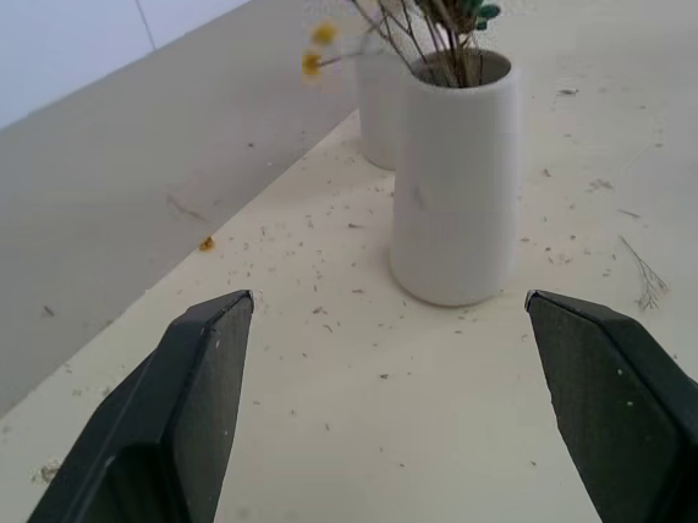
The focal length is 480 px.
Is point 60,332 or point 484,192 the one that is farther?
point 60,332

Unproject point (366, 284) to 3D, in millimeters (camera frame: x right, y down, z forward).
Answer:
(12, 16, 327)

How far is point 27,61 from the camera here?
57.5cm

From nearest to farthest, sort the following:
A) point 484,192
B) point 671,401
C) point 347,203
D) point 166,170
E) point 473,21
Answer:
1. point 671,401
2. point 473,21
3. point 484,192
4. point 347,203
5. point 166,170

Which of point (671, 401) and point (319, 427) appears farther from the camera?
point (319, 427)

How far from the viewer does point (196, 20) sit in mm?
765

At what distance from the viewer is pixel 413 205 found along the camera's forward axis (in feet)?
0.864

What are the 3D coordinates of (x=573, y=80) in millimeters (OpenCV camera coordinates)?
(234, -189, 505)

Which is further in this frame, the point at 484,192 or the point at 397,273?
the point at 397,273

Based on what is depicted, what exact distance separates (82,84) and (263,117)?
1.001ft

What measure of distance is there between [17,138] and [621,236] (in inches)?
24.74

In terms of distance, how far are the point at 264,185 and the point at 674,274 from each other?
0.314 metres

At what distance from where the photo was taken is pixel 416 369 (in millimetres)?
274

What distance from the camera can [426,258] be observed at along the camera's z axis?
279mm

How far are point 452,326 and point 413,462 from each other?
0.088m

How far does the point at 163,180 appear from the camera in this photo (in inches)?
17.77

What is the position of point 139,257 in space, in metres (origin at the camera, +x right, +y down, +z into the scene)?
(-0.164, -0.003, 0.375)

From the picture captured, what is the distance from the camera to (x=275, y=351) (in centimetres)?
29.5

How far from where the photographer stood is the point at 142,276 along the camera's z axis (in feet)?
1.175

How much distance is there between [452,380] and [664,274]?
0.516 feet

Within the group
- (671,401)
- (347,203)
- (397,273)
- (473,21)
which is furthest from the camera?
(347,203)

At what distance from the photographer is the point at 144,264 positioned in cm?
36.8

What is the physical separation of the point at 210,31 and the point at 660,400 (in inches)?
32.47
